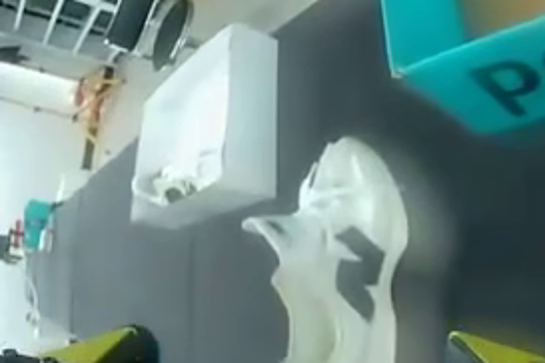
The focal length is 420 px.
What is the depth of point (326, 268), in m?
0.41
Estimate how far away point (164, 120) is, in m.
0.91
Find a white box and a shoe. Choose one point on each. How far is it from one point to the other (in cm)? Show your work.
White box: at (234, 96), depth: about 62.8 cm
Shoe: at (340, 246), depth: about 42.4 cm
Gap across the image: about 24.2 cm
Depth gap = 62.8 - 42.4 = 20.4 cm
Straight-line distance = sqrt(gap across the image^2 + depth gap^2) = sqrt(24.2^2 + 20.4^2) = 31.7 cm
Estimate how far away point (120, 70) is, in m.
4.51
